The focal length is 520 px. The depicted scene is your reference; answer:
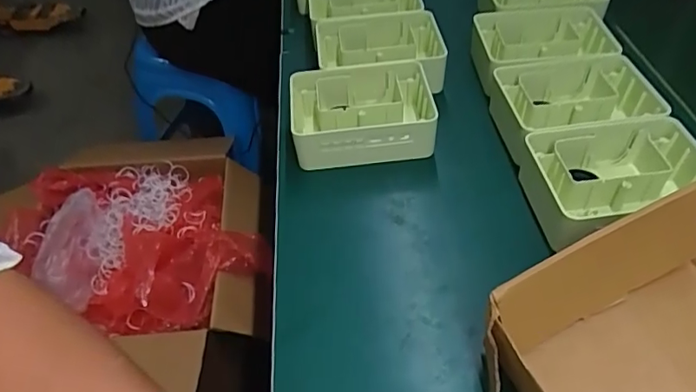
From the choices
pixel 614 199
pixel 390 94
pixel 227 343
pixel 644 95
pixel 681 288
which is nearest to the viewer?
pixel 681 288

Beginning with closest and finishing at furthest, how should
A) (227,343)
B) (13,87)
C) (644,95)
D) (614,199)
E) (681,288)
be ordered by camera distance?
(681,288)
(614,199)
(644,95)
(227,343)
(13,87)

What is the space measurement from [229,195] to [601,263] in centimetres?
96.7

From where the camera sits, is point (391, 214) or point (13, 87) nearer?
point (391, 214)

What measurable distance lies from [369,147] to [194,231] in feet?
1.89

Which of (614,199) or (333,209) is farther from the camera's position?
(333,209)

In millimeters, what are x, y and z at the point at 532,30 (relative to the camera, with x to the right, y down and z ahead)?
(218, -195, 613)

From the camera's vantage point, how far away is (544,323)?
373mm

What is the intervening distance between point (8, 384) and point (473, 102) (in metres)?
0.48

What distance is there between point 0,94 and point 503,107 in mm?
1819

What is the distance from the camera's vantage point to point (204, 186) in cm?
106.2

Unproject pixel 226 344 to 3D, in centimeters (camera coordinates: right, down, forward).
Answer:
(-19.2, 23.5, 82.7)

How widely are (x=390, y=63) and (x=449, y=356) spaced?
1.033 ft

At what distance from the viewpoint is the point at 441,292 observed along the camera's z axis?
41.8 centimetres

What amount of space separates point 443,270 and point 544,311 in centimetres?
8.7

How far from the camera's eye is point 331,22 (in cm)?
60.3

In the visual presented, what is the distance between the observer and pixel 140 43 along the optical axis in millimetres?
1202

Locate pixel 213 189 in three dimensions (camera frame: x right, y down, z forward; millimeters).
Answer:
(-266, -13, 1035)

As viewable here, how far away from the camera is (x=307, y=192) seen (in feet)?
1.78

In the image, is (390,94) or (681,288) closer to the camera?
(681,288)

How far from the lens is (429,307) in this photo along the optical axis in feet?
1.34

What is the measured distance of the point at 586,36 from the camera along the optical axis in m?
0.60

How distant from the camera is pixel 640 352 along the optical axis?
0.36 m
